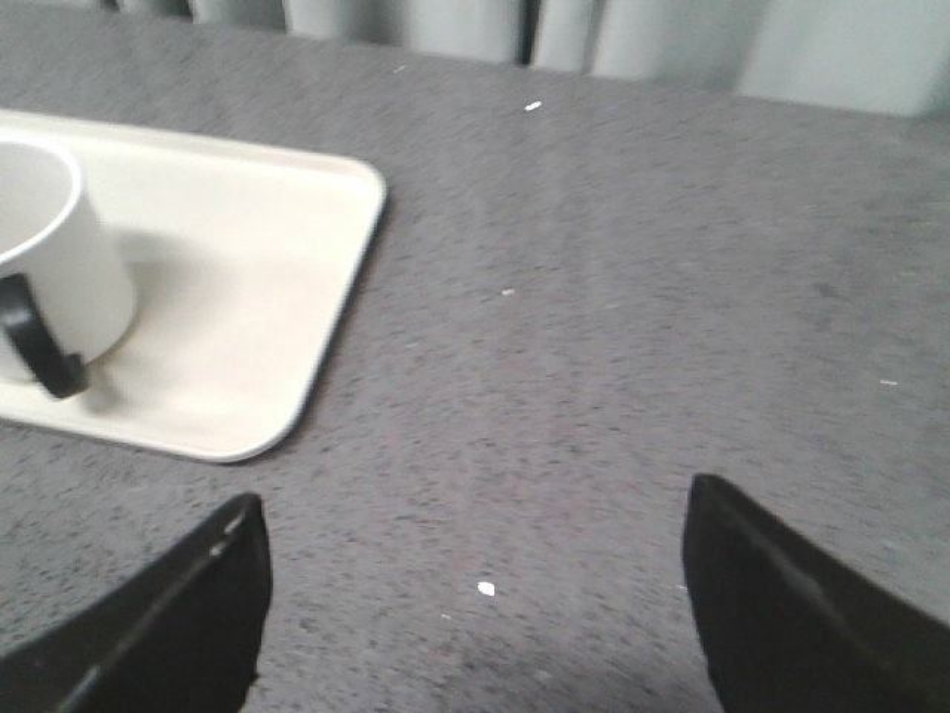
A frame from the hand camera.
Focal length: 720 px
forward end effector travel left to the white mug at pixel (67, 290) (centimetres)	23.0
the white mug at pixel (67, 290) lateral offset from the fingertips (centimetres)	18.8 to the left
